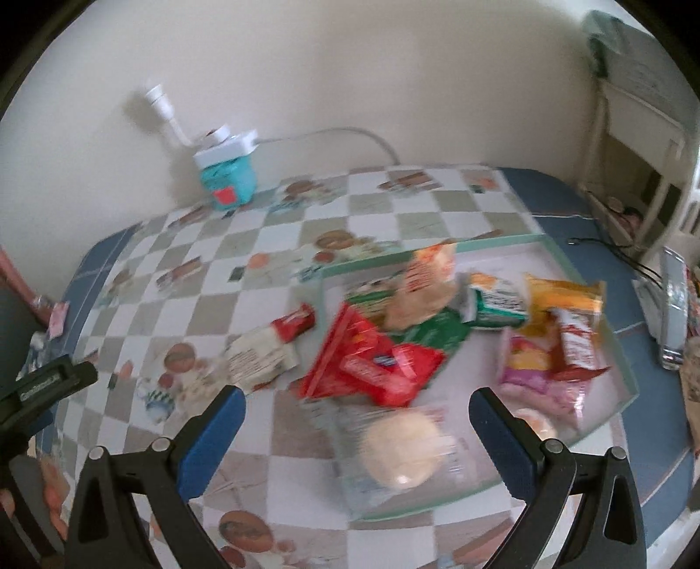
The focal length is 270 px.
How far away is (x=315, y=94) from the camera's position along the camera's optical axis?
1.111 feet

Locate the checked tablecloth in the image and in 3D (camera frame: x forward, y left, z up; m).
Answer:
(280,244), at (0.352, 0.102, 0.087)

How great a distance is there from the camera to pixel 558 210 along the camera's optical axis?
1.145 ft

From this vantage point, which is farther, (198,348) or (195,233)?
(195,233)

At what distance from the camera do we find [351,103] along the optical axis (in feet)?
1.172

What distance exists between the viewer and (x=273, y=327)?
0.257 m

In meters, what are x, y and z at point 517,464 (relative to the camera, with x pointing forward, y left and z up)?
(0.062, -0.050, -0.048)

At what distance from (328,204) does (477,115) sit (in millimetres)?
329

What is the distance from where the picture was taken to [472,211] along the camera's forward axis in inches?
14.02

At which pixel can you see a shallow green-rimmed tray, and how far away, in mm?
(582,280), 228 mm

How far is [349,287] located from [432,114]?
361 millimetres

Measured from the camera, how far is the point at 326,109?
1.193 feet

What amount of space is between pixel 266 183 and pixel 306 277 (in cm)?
29.1

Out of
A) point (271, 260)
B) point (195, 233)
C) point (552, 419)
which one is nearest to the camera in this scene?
point (552, 419)

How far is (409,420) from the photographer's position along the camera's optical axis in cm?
16.7

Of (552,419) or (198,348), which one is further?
(198,348)

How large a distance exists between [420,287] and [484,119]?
1.377ft

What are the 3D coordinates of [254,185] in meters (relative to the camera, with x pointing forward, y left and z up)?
(0.459, 0.195, 0.240)

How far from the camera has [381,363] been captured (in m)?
0.168

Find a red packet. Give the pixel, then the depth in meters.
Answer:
(376, 367), 0.168 meters
